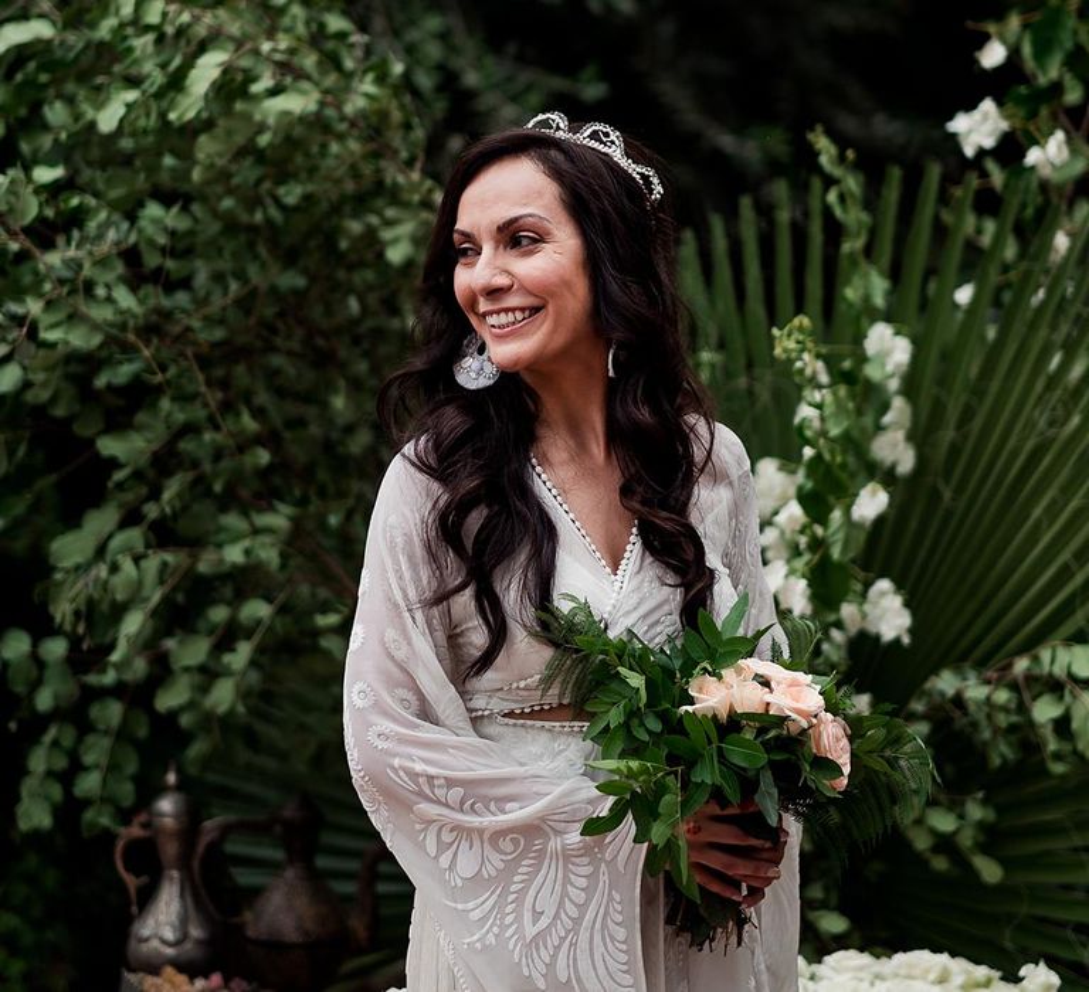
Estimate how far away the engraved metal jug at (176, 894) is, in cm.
347.5
